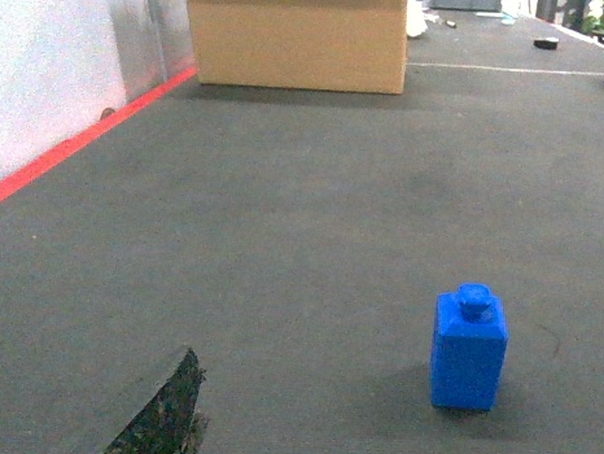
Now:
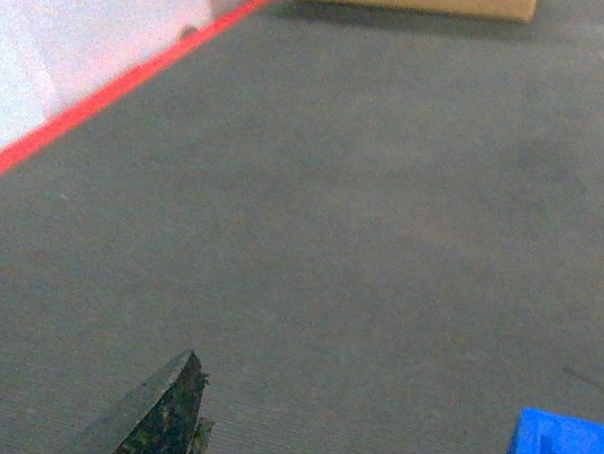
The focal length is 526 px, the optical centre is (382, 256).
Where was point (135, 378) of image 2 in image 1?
[143, 344]
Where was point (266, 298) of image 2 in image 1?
[235, 286]
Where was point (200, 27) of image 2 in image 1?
[117, 109]
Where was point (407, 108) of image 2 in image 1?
[316, 157]
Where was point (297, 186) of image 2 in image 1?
[239, 214]
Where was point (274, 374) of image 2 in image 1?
[255, 328]
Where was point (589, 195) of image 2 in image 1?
[463, 203]
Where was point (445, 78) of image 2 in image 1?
[342, 135]
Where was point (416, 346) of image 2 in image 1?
[357, 301]
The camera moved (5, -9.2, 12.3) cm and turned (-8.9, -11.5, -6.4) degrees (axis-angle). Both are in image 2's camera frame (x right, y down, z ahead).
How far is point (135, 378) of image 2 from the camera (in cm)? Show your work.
Match in image 1: (143, 344)
Lens distortion: small
With the camera's turn undone = (143, 344) rotated by (8.9, 11.5, 6.4) degrees = (260, 239)
Shift in y = 239 - 378 = -139 px
Pixels from centre = 239 - 256 = -17 px
Depth = (focal length × move down - pixels from centre × move ahead) / shift = (526 × (-9.2) - (-17) × 12.3) / (-139) = (-4839.2 - (-209.1)) / (-139) = -4630.1 / (-139) = 33.3 cm
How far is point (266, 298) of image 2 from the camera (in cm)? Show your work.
Match in image 1: (235, 286)
Lens distortion: small
With the camera's turn undone = (235, 286) rotated by (8.9, 11.5, 6.4) degrees = (346, 194)
Shift in y = 194 - 298 = -104 px
Pixels from centre = 194 - 256 = -62 px
Depth = (focal length × move down - pixels from centre × move ahead) / shift = (526 × (-9.2) - (-62) × 12.3) / (-104) = (-4839.2 - (-762.6)) / (-104) = -4076.6 / (-104) = 39.2 cm
